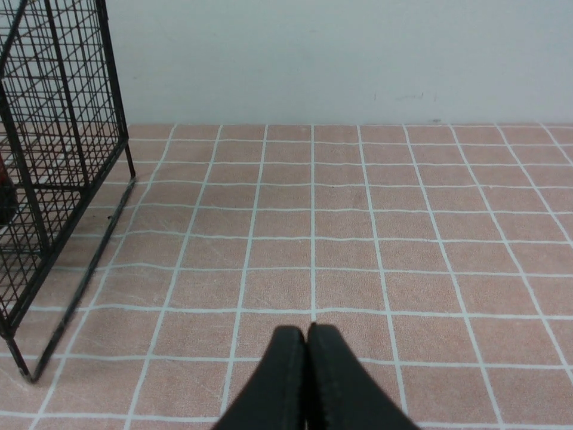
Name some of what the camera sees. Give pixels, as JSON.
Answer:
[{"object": "rack", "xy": [57, 120]}]

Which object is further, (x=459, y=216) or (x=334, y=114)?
(x=334, y=114)

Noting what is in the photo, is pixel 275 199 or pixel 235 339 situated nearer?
pixel 235 339

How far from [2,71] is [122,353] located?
0.175m

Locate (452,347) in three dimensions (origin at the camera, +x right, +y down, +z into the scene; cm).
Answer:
(10.4, 8.3, 33.8)

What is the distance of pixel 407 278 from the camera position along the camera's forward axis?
0.393 m

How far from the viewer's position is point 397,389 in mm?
312

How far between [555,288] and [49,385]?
0.338 m

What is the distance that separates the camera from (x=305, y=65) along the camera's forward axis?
581 millimetres

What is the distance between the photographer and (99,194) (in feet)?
1.608

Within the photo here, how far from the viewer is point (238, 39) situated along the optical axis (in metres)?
0.566

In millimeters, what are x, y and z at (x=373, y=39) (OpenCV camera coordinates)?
(90, -181, 564)

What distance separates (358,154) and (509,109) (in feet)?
0.623

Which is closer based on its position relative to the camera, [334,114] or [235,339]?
[235,339]

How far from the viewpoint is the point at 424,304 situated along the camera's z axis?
1.211ft

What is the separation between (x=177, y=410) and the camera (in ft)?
0.995

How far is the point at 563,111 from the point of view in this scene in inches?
23.74

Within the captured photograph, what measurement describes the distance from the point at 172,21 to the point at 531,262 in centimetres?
40.9
